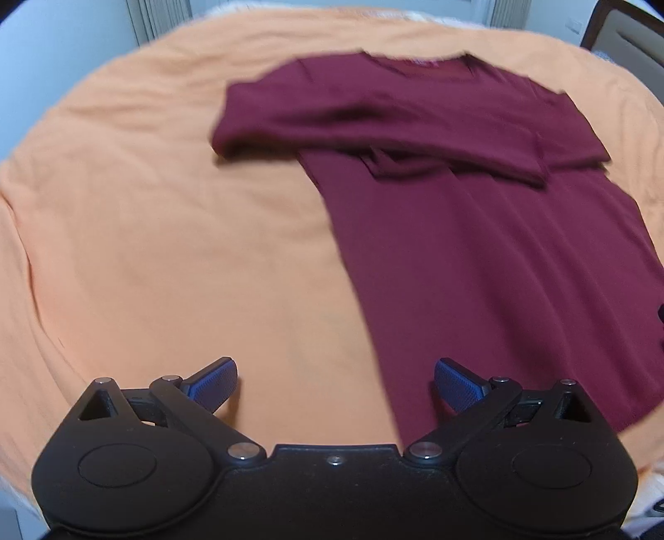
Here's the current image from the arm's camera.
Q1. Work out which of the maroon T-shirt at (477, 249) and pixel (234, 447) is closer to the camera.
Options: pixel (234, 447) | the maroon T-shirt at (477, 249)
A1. pixel (234, 447)

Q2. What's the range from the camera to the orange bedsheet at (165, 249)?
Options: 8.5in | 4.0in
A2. 8.5in

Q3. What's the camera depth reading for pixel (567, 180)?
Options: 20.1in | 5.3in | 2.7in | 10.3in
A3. 10.3in

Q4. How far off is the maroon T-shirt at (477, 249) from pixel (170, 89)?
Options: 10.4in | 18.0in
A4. 18.0in

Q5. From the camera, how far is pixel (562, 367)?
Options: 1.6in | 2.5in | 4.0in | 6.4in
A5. 6.4in

